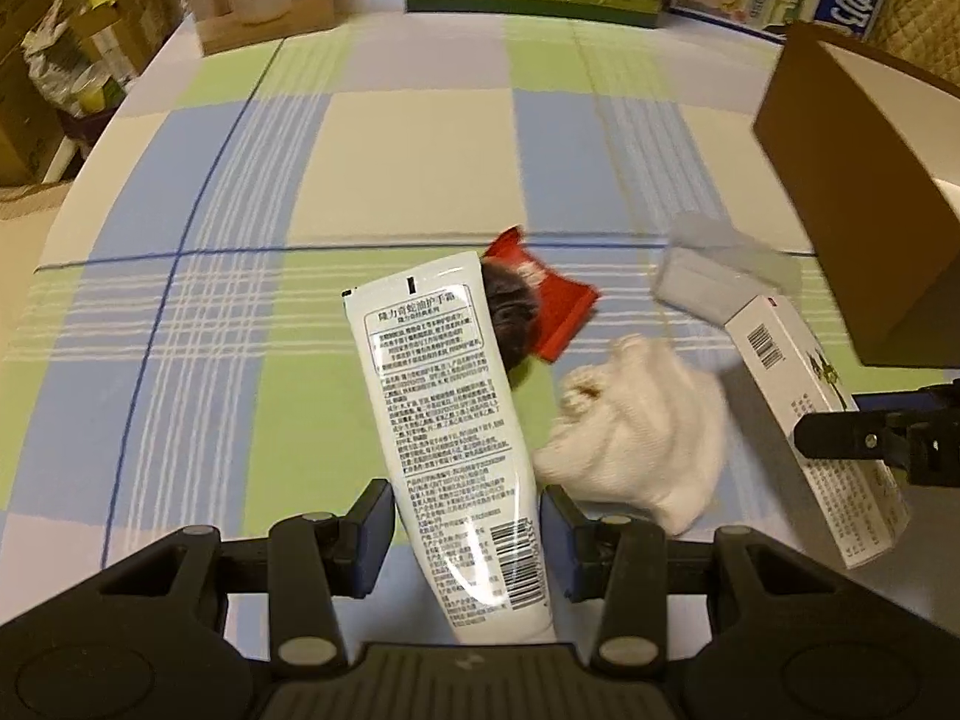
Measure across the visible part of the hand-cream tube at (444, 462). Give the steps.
Actual size ~ 3.9 cm
Edge pixels: (390, 476), (523, 443)
Apparent size = sqrt((523 - 390)**2 + (476 - 443)**2) = 137 px
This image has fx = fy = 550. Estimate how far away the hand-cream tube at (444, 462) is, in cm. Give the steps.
Distance = focal length * actual size / apparent size = 550 * 3.9 / 137 = 15.7 cm
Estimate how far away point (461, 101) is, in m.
0.391
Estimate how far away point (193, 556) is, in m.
0.081
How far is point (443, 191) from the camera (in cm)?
33.7
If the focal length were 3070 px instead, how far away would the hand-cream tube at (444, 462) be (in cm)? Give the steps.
Distance = focal length * actual size / apparent size = 3070 * 3.9 / 137 = 87.4 cm
